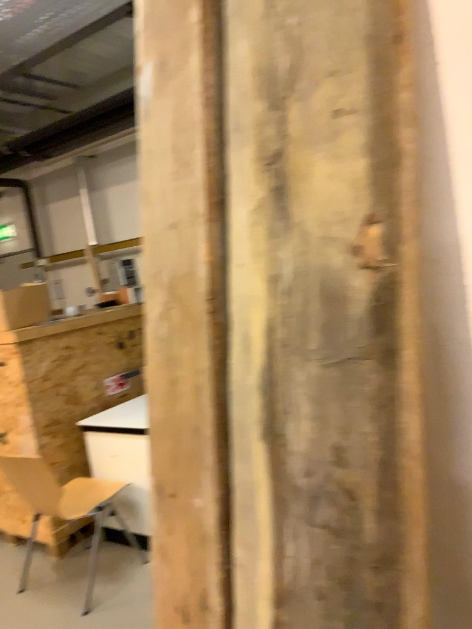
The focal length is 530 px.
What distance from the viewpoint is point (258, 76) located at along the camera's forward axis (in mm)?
700

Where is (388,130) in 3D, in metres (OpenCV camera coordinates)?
(0.19, -0.22, 0.65)

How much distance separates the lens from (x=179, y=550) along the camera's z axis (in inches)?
34.9

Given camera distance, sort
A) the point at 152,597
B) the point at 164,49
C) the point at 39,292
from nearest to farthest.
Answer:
1. the point at 164,49
2. the point at 152,597
3. the point at 39,292

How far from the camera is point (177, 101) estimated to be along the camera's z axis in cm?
86

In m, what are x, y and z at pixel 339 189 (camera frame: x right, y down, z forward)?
(0.12, -0.14, 0.63)

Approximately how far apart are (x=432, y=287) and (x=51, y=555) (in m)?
3.08

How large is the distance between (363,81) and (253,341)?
0.35 m

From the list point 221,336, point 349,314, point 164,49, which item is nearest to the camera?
point 349,314

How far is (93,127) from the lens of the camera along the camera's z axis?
4.02 meters

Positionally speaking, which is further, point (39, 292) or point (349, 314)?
point (39, 292)

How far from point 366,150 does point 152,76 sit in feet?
1.58

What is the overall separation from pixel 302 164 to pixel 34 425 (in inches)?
116

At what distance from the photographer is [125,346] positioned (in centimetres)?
389

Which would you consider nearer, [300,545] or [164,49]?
[300,545]

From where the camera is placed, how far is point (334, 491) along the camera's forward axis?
2.04 ft

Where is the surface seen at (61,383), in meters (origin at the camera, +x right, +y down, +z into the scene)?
(-1.10, 0.48, 3.33)

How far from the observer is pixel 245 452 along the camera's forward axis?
2.39 feet

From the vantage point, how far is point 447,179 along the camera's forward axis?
595 mm

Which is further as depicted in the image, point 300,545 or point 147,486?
point 147,486

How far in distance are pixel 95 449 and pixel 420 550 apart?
2737 mm

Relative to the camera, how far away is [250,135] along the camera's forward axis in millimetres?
713

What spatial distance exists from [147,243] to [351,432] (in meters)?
0.51
